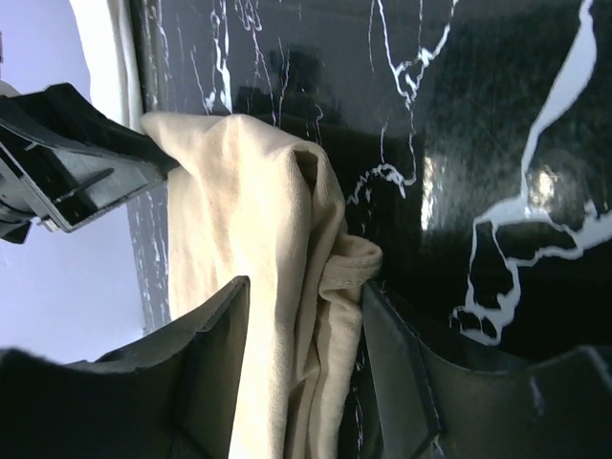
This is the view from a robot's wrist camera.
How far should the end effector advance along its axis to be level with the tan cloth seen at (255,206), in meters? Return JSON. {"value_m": 0.045}
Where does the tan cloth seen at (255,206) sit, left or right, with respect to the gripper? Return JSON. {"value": "left"}
